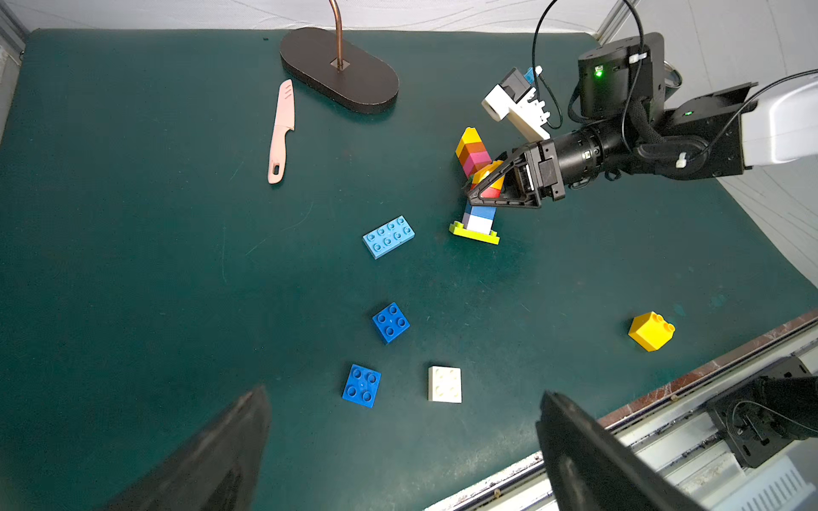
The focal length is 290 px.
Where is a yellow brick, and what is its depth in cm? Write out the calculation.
Location: (652, 331)
Opposite edges: (639, 343), (662, 317)
Apparent size = √((662 - 639)² + (343 - 317)²) = 35 px
Real size ≈ 4.2 cm
Depth = focal length × real size / apparent size = 290 × 4.2 / 35 = 34.8 cm
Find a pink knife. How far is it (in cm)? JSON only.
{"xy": [285, 112], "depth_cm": 44.2}
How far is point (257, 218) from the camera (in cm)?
36.6
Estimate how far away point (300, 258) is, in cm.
35.3
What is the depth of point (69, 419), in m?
0.256
